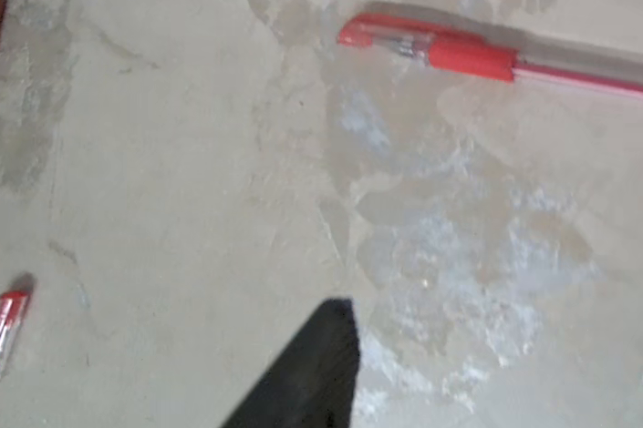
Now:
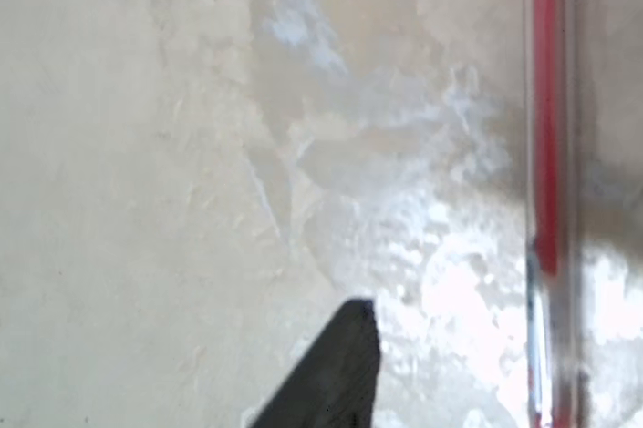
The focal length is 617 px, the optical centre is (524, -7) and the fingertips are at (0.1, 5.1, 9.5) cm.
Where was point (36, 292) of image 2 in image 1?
[128, 333]
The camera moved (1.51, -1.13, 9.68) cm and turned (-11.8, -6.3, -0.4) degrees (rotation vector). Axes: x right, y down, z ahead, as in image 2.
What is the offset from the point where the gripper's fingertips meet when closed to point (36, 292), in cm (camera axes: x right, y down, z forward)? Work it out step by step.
Same point in image 1: (128, 333)
Lens distortion: small
Without the rotation = (128, 333) rotated by (11.8, 6.3, 0.4) degrees = (243, 166)
Disparity in x = 243 − 36 = 207 px
Pixels from centre = 243 − 524 = -281 px
Depth = (focal length × move right − pixels from centre × move ahead) / disparity = (617 × 1.51 − (-281) × 9.68) / 207 = (931.67 − (-2720.08)) / 207 = 3651.75 / 207 = 17.6 cm
Right of the camera ≈ -14.0 cm
Down from the camera ≈ 8.0 cm
Offset = (right, down, depth) − fingertips = (-14.0, 8.0, 17.6) − (0.1, 5.1, 9.5) = (-14.1, 2.9, 8.1) cm
Between the fingers? no
